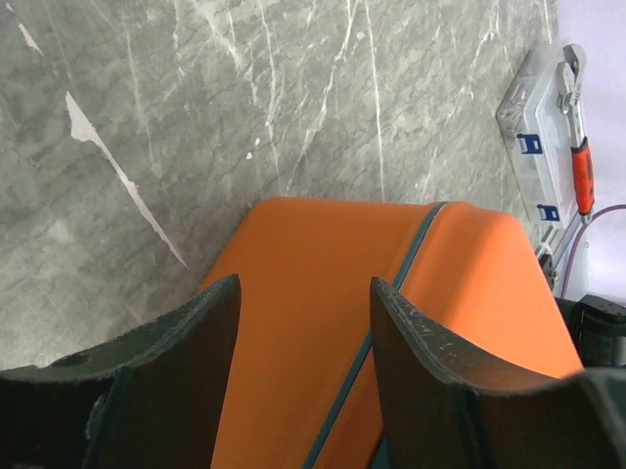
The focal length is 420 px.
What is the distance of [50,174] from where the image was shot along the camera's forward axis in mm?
186

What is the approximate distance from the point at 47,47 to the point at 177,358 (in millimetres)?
165

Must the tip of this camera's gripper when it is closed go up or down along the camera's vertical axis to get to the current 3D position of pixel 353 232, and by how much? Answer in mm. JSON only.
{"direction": "up", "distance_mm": 19}

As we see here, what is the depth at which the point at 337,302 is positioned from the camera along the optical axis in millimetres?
177

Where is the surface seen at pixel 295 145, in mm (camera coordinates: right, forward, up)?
(-11, 278, 59)

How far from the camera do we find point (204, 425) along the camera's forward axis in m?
0.106

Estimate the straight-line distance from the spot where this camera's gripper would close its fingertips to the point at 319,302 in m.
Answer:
0.035

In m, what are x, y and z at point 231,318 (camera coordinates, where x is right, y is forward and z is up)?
(-0.026, 0.133, -0.026)

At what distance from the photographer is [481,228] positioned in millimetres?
161

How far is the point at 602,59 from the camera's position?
0.589 meters

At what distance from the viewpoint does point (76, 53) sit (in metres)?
0.188

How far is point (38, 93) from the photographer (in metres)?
0.180

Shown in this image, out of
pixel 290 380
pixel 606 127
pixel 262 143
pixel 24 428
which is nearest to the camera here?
pixel 24 428

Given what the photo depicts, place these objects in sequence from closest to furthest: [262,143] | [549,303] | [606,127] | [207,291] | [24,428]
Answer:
[24,428]
[207,291]
[549,303]
[262,143]
[606,127]

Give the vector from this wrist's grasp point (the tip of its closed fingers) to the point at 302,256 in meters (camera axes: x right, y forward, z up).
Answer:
(-0.002, 0.057, 0.008)

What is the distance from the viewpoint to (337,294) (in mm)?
179

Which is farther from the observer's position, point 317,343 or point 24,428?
point 317,343

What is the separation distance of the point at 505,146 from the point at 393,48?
0.232 meters

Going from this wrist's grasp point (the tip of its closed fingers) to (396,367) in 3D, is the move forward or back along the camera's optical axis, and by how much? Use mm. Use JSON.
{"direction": "back", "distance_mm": 53}

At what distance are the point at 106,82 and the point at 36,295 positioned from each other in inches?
4.01

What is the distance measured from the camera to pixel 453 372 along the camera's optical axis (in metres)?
0.069

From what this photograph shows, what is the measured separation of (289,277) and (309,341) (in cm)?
3.9

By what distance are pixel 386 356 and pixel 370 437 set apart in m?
0.042

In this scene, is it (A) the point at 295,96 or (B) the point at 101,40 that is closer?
(B) the point at 101,40

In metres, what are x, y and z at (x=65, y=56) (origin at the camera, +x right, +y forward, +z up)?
(-0.108, 0.185, 0.078)

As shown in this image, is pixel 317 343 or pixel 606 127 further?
pixel 606 127

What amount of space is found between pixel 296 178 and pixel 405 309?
0.610ft
